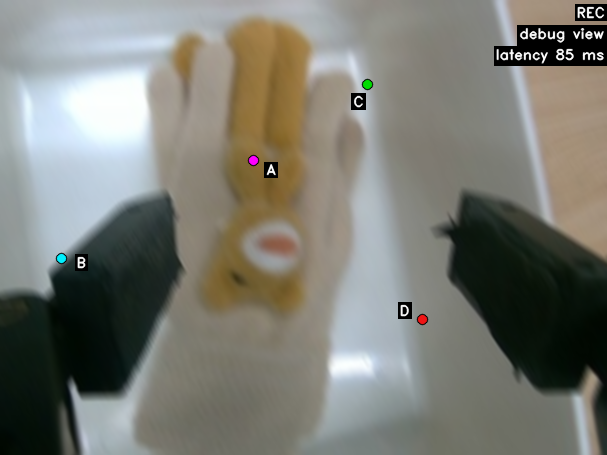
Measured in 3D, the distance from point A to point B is 10 centimeters.
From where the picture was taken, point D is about 22 centimeters away.
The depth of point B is 19 centimeters.
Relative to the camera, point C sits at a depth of 23 centimeters.
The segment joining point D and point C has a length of 13 centimeters.
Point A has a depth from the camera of 17 centimeters.
